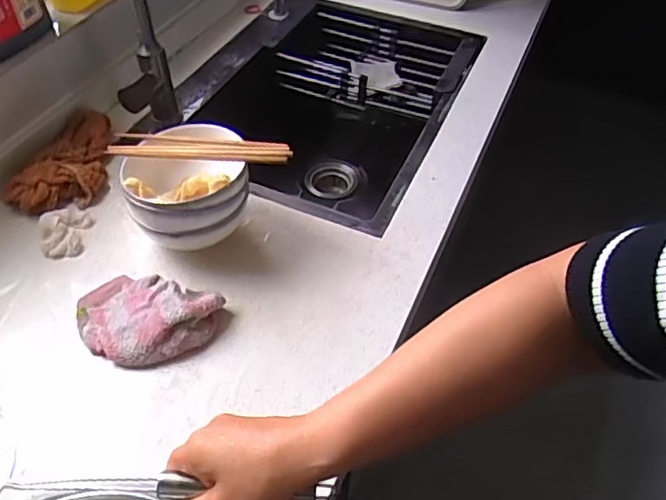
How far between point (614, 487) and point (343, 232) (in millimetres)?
1035

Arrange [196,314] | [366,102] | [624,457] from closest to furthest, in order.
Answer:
[196,314] → [366,102] → [624,457]

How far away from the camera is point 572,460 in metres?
1.383

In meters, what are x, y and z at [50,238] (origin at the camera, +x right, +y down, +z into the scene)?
(-0.362, -0.015, 0.745)

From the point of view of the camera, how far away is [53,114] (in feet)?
2.896

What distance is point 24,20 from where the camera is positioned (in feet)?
2.694

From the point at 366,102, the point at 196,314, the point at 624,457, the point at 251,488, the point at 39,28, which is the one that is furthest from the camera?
the point at 624,457

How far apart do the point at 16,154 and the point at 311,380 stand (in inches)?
21.62

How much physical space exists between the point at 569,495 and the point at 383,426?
1213 mm

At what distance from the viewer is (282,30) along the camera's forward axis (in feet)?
3.896

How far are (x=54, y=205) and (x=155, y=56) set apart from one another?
0.266 m

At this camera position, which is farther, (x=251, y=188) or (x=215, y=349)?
(x=251, y=188)

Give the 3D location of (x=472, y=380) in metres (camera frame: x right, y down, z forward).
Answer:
(0.090, 0.084, 0.373)

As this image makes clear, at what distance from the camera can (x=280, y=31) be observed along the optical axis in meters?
1.178

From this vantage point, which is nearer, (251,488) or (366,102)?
(251,488)

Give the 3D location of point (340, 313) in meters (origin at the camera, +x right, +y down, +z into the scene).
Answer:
(0.009, 0.077, 0.708)

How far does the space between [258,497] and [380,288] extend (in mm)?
398

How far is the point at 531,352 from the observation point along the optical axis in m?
0.371

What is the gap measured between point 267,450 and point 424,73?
40.71 inches

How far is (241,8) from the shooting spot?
3.966ft

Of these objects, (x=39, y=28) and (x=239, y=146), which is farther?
(x=39, y=28)

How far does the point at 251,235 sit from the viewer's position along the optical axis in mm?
798

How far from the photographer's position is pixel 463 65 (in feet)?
3.480
